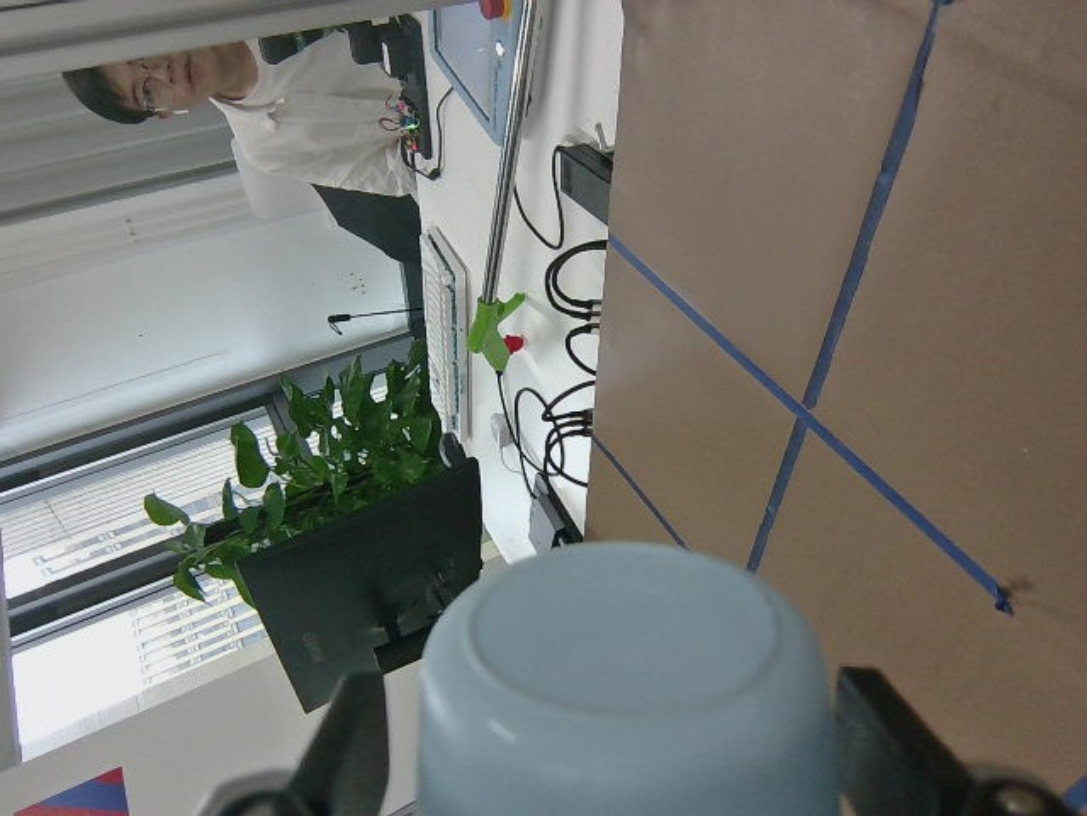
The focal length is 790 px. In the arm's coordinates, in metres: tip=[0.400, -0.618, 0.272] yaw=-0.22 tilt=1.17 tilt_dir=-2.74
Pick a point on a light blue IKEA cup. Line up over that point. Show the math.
Light blue IKEA cup: pixel (605, 679)
Going straight down, the gripper lands: right of the picture
Error right in the picture ≈ 0.021 m (measured in the arm's xy plane; from this camera angle, the point appears left of the landing spot)
Error up in the picture ≈ 0.045 m
Picture right, in the arm's axes = (cos(yaw), sin(yaw)) = (cos(-0.22), sin(-0.22)) = (0.976, -0.218)
Picture up, in the arm's axes = (-sin(yaw), cos(yaw)) = (0.218, 0.976)
Move = error right × picture right + error up × picture up = 0.021 × (0.976, -0.218) + 0.045 × (0.218, 0.976) = (0.030, 0.039) m
Goal = tip + move = (0.400, -0.618) + (0.030, 0.039) = (0.430, -0.579) m
Length of the move = √(0.030² + 0.039²) = 0.049 m
Lined up to begin with (within 0.02 m)? 0.049 ≥ 0.02, so no
